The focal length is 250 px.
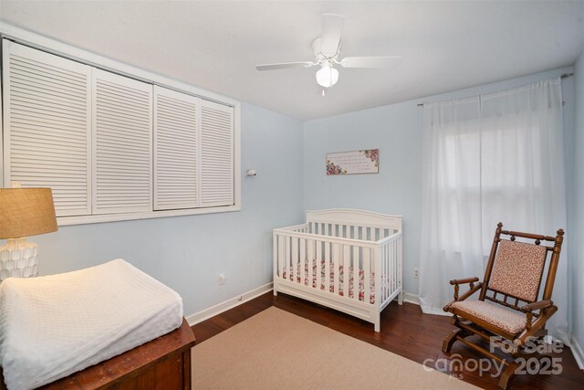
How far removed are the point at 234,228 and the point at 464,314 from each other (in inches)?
92.0

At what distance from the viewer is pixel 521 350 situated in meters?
1.85

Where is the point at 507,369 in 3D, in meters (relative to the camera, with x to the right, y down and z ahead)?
(1.50, 1.22, 1.76)

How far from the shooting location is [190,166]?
2.59 metres

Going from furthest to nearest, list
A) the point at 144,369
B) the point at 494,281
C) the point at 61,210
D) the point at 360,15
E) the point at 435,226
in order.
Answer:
the point at 435,226 → the point at 494,281 → the point at 61,210 → the point at 360,15 → the point at 144,369

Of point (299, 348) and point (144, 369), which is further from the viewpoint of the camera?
point (299, 348)

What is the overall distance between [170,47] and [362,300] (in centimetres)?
275

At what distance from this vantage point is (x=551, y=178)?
219 cm

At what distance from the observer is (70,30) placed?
1688 millimetres

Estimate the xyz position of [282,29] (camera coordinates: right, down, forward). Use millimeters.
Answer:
(-63, -1088, 1665)

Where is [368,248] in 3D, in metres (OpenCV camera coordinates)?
(0.74, 0.52, 2.46)

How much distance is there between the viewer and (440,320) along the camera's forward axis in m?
2.61

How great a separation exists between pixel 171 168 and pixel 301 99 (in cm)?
163

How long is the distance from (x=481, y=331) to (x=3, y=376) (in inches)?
110

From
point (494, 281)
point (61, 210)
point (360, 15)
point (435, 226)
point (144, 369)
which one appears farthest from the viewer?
point (435, 226)

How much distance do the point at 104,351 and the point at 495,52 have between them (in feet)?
9.55

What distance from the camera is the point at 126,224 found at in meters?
2.15

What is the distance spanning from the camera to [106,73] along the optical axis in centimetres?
203

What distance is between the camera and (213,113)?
9.12 ft

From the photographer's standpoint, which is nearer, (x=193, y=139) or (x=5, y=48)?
(x=5, y=48)

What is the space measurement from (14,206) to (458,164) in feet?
11.4

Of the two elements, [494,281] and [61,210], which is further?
[494,281]

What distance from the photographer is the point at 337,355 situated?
81.1 inches
